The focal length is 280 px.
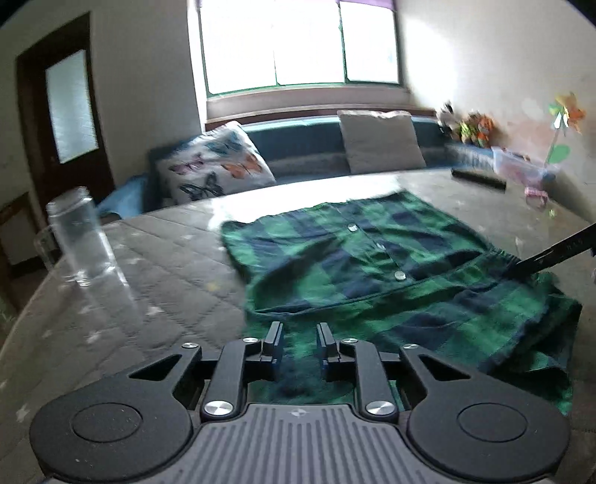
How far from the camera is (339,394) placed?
18.1 cm

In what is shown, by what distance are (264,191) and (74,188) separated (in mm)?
2318

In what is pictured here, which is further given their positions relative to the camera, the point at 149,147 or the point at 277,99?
the point at 277,99

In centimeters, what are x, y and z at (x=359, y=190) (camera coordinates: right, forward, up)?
(12.3, 56.2, 15.0)

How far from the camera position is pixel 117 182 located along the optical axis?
1.736m

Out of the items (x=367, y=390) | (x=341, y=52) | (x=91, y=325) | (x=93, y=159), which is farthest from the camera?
(x=341, y=52)

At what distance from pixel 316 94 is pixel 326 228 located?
240.3 centimetres

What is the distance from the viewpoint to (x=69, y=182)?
69.14 inches

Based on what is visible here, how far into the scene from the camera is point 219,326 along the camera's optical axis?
26.6cm

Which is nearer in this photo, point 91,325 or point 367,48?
point 91,325

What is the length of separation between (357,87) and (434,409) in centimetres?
289.8

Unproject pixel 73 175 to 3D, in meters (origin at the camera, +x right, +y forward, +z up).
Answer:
(-1.993, 1.741, 0.764)

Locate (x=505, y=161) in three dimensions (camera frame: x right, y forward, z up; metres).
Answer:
(1.256, 1.278, 0.621)

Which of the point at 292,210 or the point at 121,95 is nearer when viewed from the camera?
the point at 292,210

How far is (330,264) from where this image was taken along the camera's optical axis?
337 millimetres

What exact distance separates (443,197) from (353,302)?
1.296 feet

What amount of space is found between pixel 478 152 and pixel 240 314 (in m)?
2.042

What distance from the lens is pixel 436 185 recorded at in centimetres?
57.5

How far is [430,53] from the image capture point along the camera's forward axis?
1815 millimetres

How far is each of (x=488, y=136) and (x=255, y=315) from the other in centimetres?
224.0

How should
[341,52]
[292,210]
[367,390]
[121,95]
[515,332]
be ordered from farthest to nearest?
[341,52] → [121,95] → [292,210] → [515,332] → [367,390]

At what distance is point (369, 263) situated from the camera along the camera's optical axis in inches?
13.12

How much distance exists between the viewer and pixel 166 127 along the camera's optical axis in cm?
165.5
